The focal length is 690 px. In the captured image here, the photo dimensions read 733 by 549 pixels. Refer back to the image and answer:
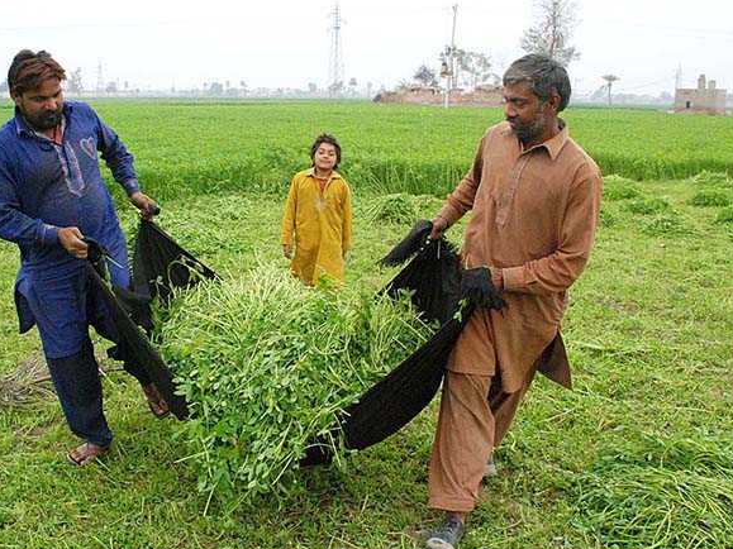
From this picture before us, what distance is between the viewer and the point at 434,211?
9.22 meters

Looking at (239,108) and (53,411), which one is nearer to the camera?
(53,411)

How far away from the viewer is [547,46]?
2491 inches

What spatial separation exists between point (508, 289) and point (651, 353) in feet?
8.46

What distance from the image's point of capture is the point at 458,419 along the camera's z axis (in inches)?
110

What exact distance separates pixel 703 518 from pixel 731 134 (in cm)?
2128

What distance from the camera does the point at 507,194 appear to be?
271 centimetres

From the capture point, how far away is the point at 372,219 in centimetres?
854

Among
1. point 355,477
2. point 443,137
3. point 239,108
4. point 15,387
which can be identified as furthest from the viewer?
point 239,108

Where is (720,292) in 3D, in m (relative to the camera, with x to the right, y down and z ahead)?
(3.03, 0.15, 6.17)

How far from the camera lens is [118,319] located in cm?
294

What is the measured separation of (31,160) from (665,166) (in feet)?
43.6

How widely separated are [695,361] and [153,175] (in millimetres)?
7388

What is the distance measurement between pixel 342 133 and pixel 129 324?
16.1m

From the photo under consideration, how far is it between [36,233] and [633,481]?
273cm

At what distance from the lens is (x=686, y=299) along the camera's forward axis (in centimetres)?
594

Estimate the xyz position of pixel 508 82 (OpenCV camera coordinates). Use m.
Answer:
(0.54, -0.73, 2.65)

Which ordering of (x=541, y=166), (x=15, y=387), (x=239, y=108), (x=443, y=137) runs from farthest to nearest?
(x=239, y=108) > (x=443, y=137) > (x=15, y=387) > (x=541, y=166)

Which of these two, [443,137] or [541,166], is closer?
[541,166]

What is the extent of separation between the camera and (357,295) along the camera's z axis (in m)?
3.06

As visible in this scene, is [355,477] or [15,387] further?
[15,387]

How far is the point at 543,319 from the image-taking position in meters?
2.79

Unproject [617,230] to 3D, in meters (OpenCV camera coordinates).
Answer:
(3.00, -0.53, 8.54)
